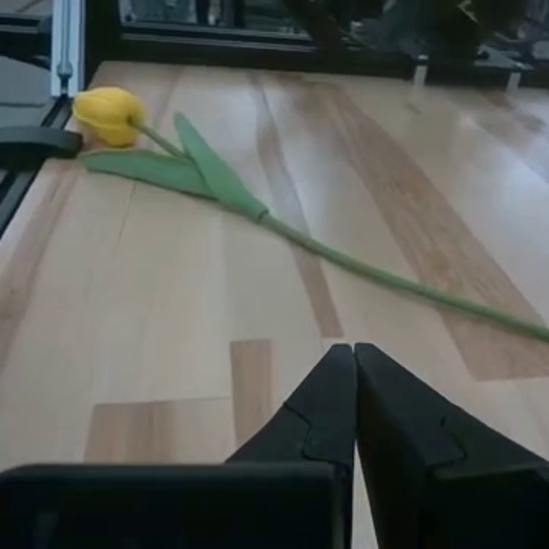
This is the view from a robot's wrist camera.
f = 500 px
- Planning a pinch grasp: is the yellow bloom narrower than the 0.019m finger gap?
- nope
